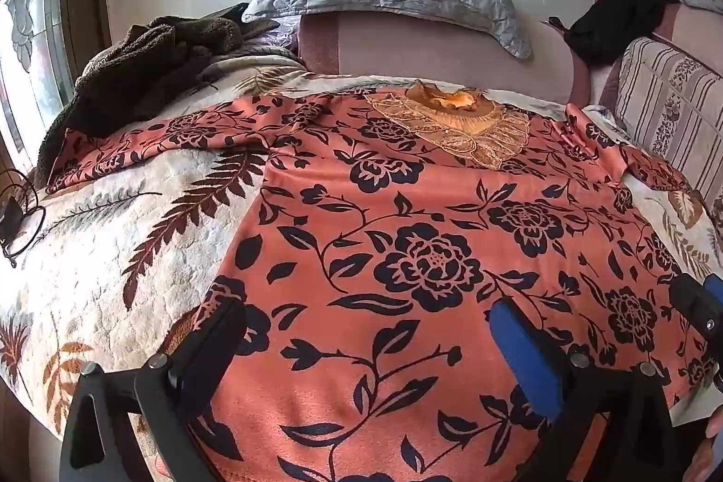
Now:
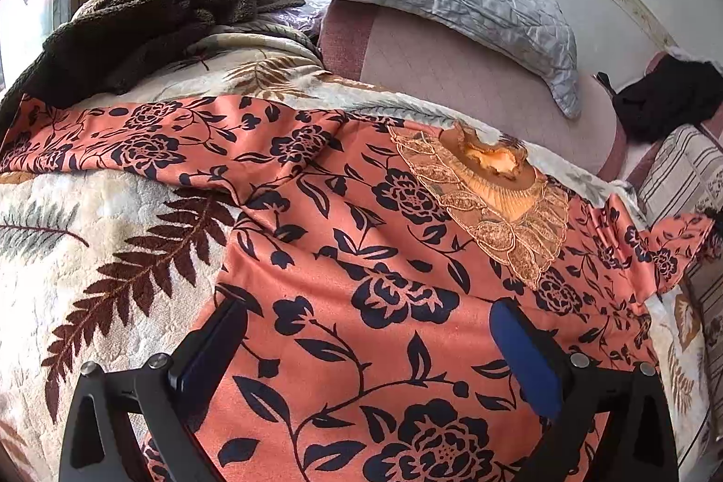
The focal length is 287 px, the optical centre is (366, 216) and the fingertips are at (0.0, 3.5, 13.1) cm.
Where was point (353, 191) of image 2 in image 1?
[344, 132]
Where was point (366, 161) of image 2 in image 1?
[351, 117]
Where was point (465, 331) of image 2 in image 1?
[434, 187]
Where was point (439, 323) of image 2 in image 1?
[413, 183]
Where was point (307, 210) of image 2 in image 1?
[314, 142]
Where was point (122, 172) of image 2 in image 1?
[180, 149]
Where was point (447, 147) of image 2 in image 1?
[412, 99]
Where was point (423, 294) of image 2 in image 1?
[396, 165]
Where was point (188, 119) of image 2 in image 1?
[216, 117]
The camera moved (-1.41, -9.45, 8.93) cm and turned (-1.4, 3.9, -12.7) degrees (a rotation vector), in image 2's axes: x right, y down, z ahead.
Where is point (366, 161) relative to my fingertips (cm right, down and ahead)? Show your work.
Same point in image 1: (351, 117)
Lens distortion: too large to triangulate
Estimated depth ≈ 28.0 cm
Right of the camera = (x - centre x) × depth / focal length = (366 - 366) × 28.0 / 287 = 0.0 cm
Down from the camera = (y - centre y) × depth / focal length = (161 - 216) × 28.0 / 287 = -5.4 cm
Offset = (right, down, depth) - fingertips = (0.0, -5.4, 28.0) - (0.0, 3.5, 13.1) = (0.0, -8.9, 14.9) cm
Is that point where the fingertips would close? no
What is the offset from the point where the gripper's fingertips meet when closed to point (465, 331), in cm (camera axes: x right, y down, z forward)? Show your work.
Same point in image 1: (434, 187)
Lens distortion: too large to triangulate
Estimated depth ≈ 16.5 cm
Right of the camera ≈ 6.3 cm
Down from the camera ≈ 7.3 cm
Offset = (right, down, depth) - fingertips = (6.3, 7.3, 16.5) - (0.0, 3.5, 13.1) = (6.3, 3.8, 3.4) cm
Is that point where the fingertips would close? no
